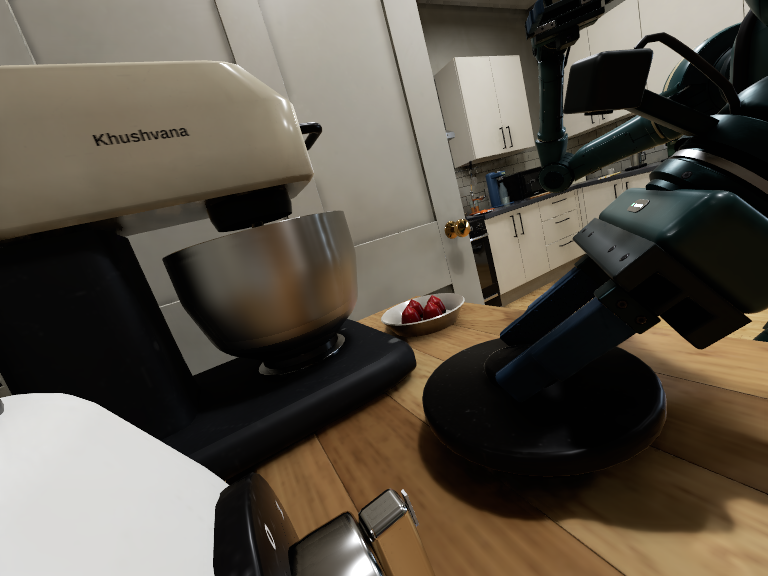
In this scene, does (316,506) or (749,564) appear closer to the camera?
(749,564)

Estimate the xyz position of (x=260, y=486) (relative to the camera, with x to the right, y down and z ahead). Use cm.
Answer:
(-3.0, 4.9, 7.7)

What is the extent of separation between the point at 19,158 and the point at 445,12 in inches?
162.88

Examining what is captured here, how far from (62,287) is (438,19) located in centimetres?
407.5

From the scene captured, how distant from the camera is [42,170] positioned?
23.5 centimetres

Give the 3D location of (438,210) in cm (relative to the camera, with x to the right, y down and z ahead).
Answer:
(16.4, -23.3, 93.7)

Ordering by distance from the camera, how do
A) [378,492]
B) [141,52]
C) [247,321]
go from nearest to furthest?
[378,492]
[247,321]
[141,52]

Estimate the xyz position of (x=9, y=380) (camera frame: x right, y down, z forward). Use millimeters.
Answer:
(-288, 71, 240)

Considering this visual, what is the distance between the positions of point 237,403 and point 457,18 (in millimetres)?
4276

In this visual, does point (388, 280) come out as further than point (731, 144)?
Yes

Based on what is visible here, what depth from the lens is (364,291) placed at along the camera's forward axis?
84.0 centimetres

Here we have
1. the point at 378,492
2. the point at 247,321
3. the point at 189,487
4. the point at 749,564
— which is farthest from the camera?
the point at 247,321

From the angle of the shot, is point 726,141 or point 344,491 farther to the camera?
point 344,491

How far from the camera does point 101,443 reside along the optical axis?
0.05 meters

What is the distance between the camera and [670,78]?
22.77 inches

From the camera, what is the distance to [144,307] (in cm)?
29.8

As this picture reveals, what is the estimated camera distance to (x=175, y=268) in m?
0.29

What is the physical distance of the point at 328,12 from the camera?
0.77 metres

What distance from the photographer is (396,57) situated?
85.2 cm

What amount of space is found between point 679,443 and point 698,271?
0.386ft

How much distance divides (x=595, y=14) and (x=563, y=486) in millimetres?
755

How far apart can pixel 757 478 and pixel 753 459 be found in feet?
0.04

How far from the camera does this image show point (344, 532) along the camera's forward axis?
69 mm
